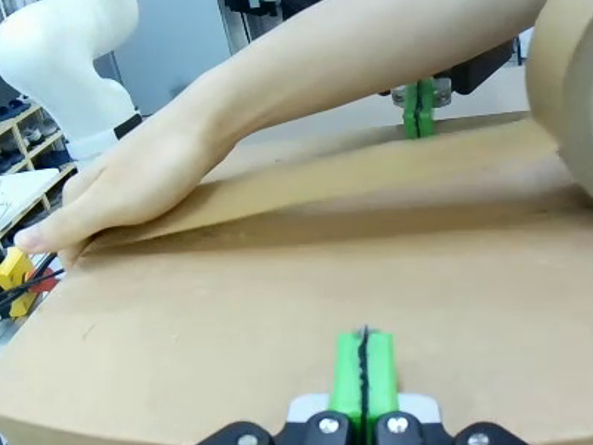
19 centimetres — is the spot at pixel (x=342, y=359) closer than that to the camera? Yes.
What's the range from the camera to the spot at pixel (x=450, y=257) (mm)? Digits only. 212
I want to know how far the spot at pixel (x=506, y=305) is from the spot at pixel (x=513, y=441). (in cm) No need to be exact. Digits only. 10
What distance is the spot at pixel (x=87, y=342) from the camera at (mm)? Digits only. 216
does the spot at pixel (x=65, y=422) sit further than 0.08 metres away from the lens Yes.
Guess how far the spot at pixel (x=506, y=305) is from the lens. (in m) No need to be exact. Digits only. 0.18
